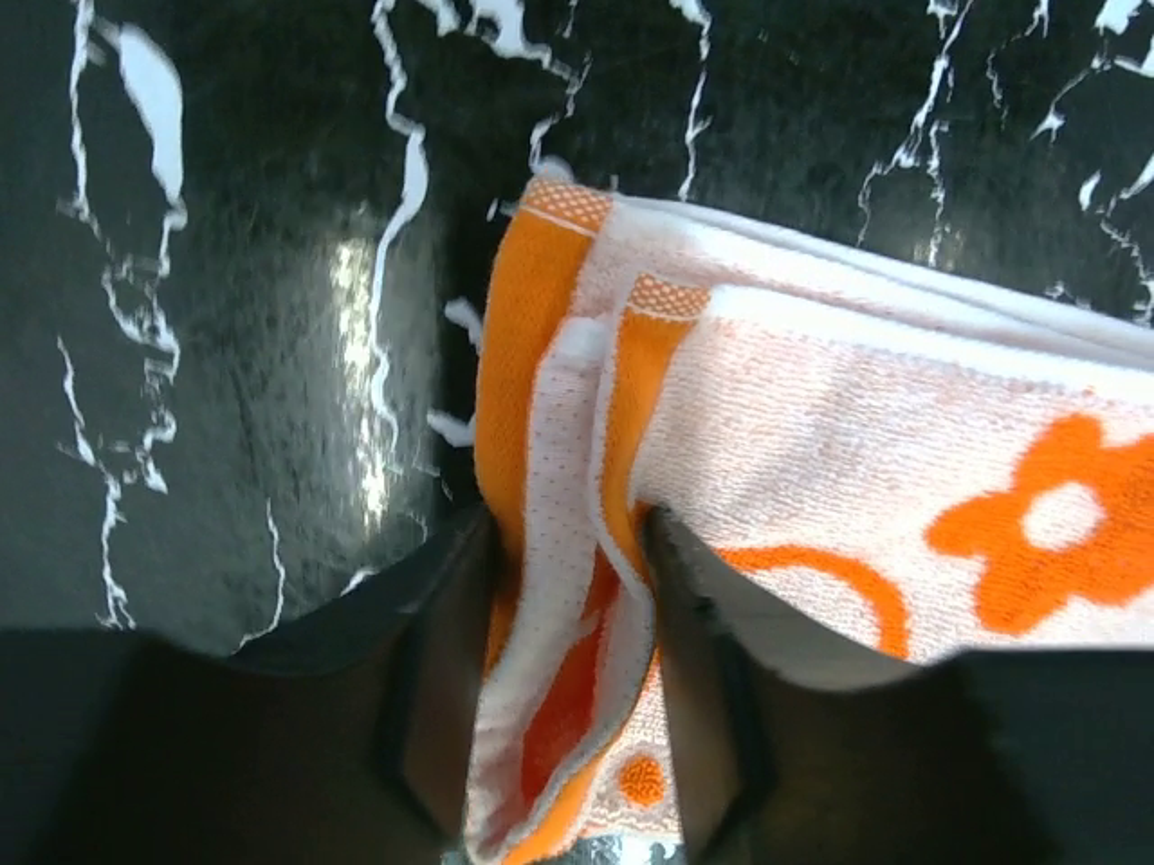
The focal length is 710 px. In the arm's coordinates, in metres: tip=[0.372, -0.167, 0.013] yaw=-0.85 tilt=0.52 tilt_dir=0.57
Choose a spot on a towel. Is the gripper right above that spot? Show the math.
Towel: at (911, 446)
Where the gripper would land: (570, 530)
Gap right in the image ≈ 0.066 m
Gap up in the image ≈ 0.022 m
Image right, in the arm's axes = (cos(yaw), sin(yaw)) = (cos(-0.85), sin(-0.85)) = (0.660, -0.751)
Image up, in the arm's axes = (-sin(yaw), cos(yaw)) = (0.751, 0.660)
Move = gap right · image right + gap up · image up = 0.066 · (0.660, -0.751) + 0.022 · (0.751, 0.660) = (0.060, -0.035) m
Goal = tip + move = (0.372, -0.167) + (0.060, -0.035) = (0.432, -0.202) m
Length of the move = √(0.060² + (-0.035)²) = 0.069 m
Lined up (within 0.02 m)? 0.069 ≥ 0.02, so no
